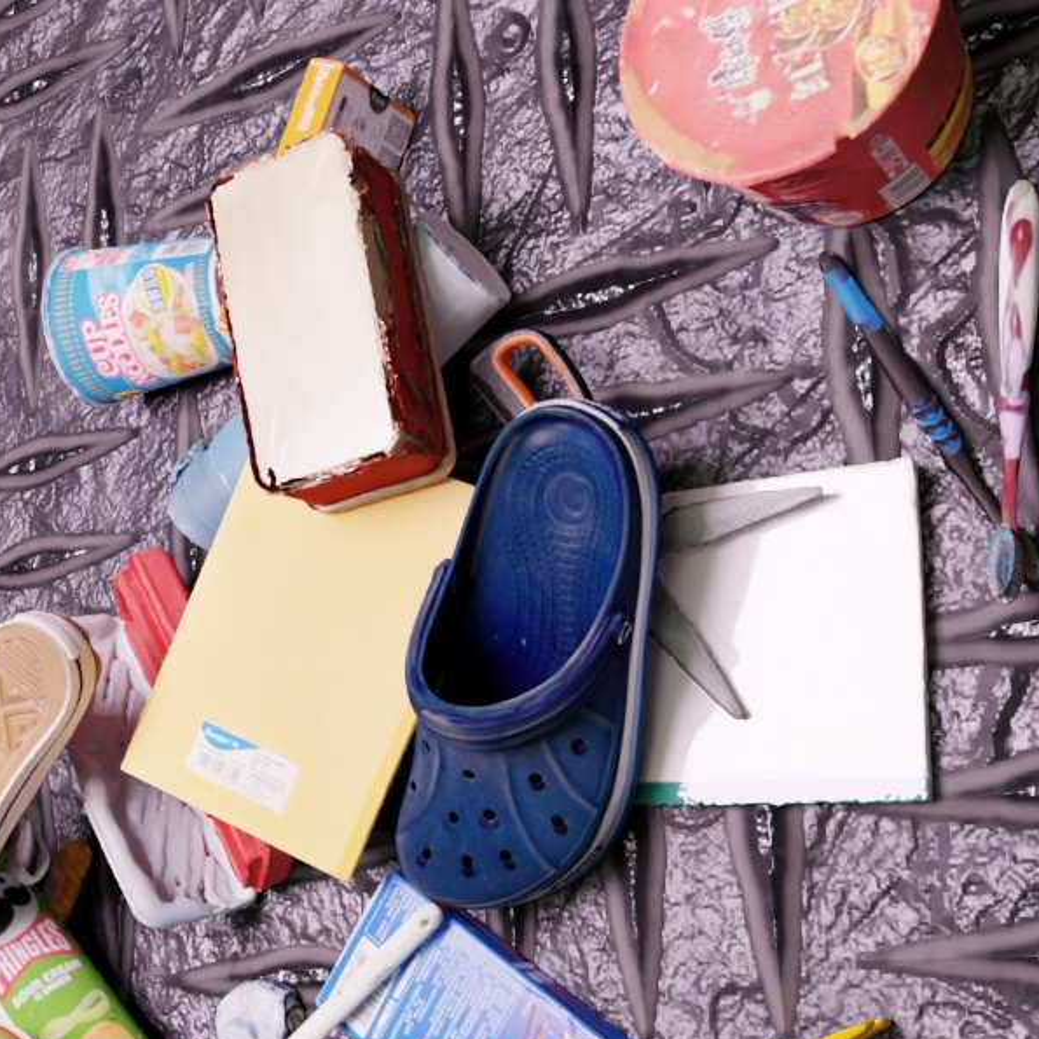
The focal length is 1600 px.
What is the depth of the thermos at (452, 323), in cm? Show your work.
Edge pixels: (183, 535), (472, 245)
Real size across the line of sight ≈ 22.2 cm
Apparent size = √((472 - 183)² + (535 - 245)²) = 409 px
Distance from the camera = focal length × real size / apparent size = 1600 × 22.2 / 409 = 86.8 cm
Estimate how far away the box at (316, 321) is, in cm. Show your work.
Edge pixels: (294, 146), (361, 505)
Real size across the line of sight ≈ 17.8 cm
Apparent size = √((361 - 294)² + (505 - 146)²) = 365 px
Distance from the camera = focal length × real size / apparent size = 1600 × 17.8 / 365 = 78.0 cm
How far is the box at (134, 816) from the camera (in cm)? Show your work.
Edge pixels: (115, 576), (243, 907)
Real size across the line of sight ≈ 19.7 cm
Apparent size = √((243 - 115)² + (907 - 576)²) = 355 px
Distance from the camera = focal length × real size / apparent size = 1600 × 19.7 / 355 = 88.8 cm
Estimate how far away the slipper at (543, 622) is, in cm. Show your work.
Edge pixels: (549, 399), (507, 905)
Real size across the line of sight ≈ 23.2 cm
Apparent size = √((549 - 507)² + (905 - 399)²) = 508 px
Distance from the camera = focal length × real size / apparent size = 1600 × 23.2 / 508 = 73.1 cm
